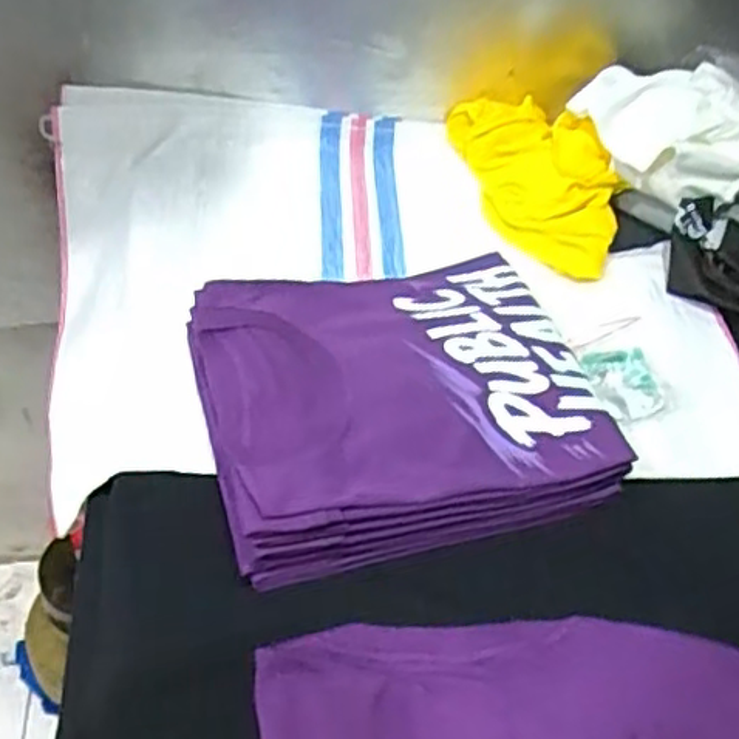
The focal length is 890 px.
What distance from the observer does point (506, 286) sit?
854 mm

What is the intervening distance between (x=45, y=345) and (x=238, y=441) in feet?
2.169

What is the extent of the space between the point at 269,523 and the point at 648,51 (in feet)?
2.670

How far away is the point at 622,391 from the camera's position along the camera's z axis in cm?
85.7

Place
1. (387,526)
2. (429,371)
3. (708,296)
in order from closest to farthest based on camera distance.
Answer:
(387,526), (429,371), (708,296)

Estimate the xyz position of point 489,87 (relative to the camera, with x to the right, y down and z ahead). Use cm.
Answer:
(15.0, -35.3, 110.4)

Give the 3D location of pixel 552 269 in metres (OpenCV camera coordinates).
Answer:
(0.207, -0.113, 1.002)

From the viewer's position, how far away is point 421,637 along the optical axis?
669 mm

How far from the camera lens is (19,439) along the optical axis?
140.6cm

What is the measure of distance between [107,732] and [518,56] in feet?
2.866

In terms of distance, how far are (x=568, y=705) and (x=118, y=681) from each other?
0.318 meters

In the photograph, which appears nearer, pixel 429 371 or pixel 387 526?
pixel 387 526

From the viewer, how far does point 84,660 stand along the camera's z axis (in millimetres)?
640

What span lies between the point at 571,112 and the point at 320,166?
12.63 inches

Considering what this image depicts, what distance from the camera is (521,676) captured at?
0.647 meters

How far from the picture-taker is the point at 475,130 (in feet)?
3.620

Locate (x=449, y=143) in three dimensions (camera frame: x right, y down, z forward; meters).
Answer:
(0.099, -0.282, 1.100)

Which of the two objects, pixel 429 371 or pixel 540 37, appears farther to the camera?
pixel 540 37

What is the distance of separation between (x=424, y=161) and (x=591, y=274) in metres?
0.264

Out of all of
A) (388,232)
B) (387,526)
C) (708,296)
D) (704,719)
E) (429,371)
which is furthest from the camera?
(388,232)

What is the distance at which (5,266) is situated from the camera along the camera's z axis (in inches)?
46.15

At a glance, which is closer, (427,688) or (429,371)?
(427,688)

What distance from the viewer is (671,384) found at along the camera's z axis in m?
0.853
